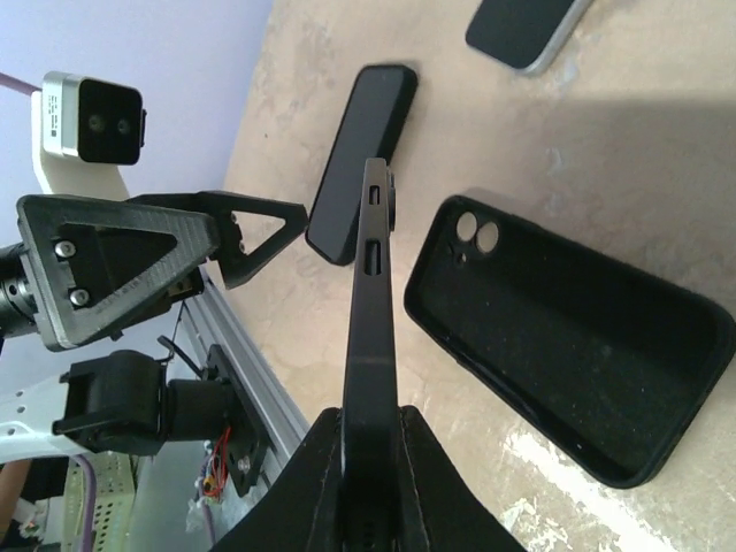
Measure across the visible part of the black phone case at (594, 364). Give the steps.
True size ≈ 15.2 cm
Edges: (407, 284), (697, 409)
Apparent size = √((697 - 407)² + (409 - 284)²) = 316 px
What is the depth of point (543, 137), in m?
0.22
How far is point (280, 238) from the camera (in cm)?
27.7
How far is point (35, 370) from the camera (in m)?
0.65
